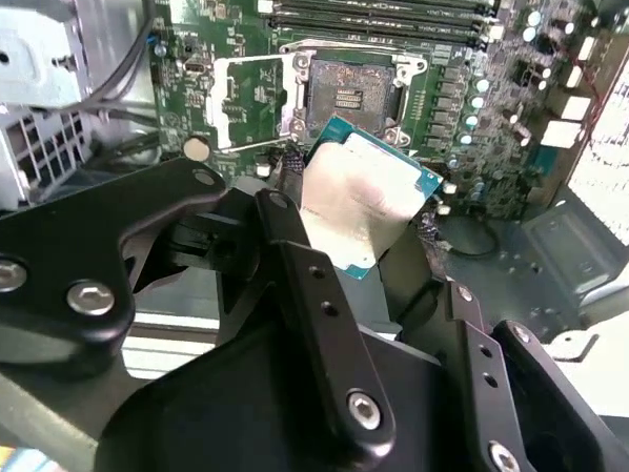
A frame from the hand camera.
The scene depth at the spot at (x=471, y=353) is 9 centimetres.
In this photo, of the spot at (x=33, y=96) and the spot at (x=162, y=241), the one closer to the camera is the spot at (x=162, y=241).
In this image, the depth of the spot at (x=162, y=58) is roughly 29 centimetres.
